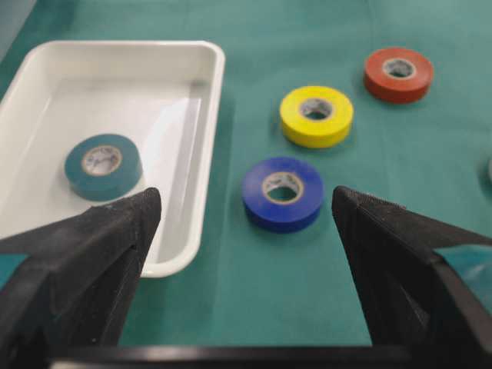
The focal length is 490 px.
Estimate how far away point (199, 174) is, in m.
0.43
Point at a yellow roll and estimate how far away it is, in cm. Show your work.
Pixel: (317, 113)
Endpoints: (281, 116), (352, 116)
Apparent size = 352 - 281 = 71 px
Real size ~ 7.2 cm
Depth = focal length * real size / apparent size = 490 * 7.2 / 71 = 49.7 cm
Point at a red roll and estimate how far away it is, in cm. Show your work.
Pixel: (398, 74)
Endpoints: (364, 73), (432, 78)
Apparent size = sqrt((432 - 364)**2 + (78 - 73)**2) = 68 px
Real size ~ 7.3 cm
Depth = focal length * real size / apparent size = 490 * 7.3 / 68 = 52.6 cm
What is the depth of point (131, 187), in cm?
47.2
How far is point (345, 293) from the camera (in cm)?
39.8
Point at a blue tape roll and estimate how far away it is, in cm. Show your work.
Pixel: (277, 215)
Endpoints: (242, 195), (323, 195)
Apparent size = 323 - 242 = 81 px
Real size ~ 7.2 cm
Depth = focal length * real size / apparent size = 490 * 7.2 / 81 = 43.6 cm
